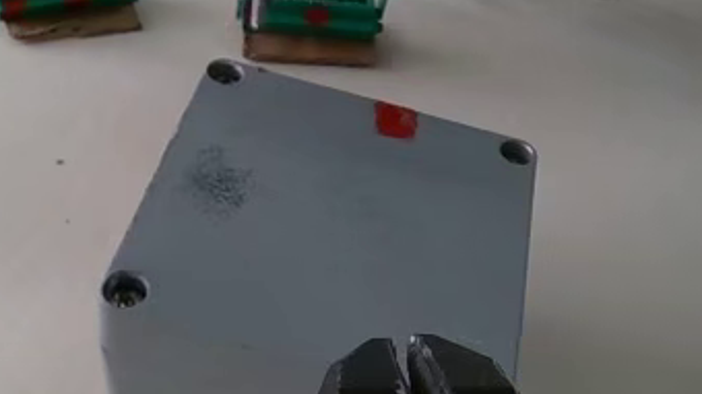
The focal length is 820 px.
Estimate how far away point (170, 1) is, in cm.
28.4
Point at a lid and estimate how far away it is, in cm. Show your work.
Location: (333, 211)
Edge pixels: (151, 183), (524, 284)
Size in pixels = √((524 − 151)² + (284 − 183)²) = 386 px
Actual size ≈ 7.8 cm
Distance = focal length × actual size ÷ size in pixels = 820 × 7.8 ÷ 386 = 16.6 cm
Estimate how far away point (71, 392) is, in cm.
19.5
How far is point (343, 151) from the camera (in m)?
0.179
